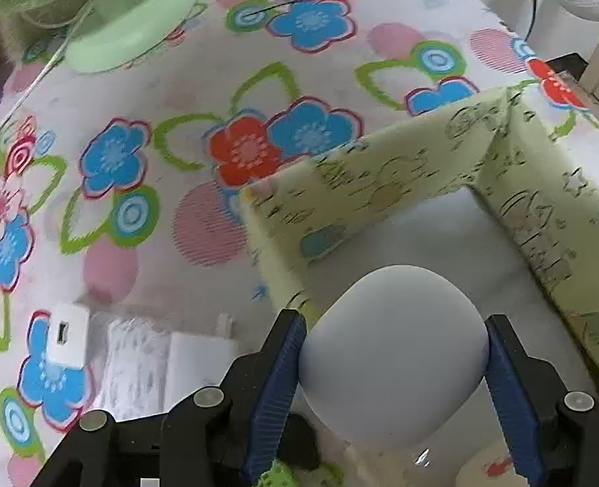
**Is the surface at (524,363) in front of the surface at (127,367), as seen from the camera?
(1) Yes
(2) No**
(1) Yes

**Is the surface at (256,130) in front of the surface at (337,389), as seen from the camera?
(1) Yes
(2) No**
(2) No

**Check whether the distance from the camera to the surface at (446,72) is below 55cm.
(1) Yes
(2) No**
(1) Yes

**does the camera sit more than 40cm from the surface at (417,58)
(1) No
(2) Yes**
(1) No

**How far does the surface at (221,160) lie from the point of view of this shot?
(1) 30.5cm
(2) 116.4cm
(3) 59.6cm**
(1) 30.5cm

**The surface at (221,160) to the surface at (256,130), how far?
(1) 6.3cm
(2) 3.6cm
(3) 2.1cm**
(2) 3.6cm

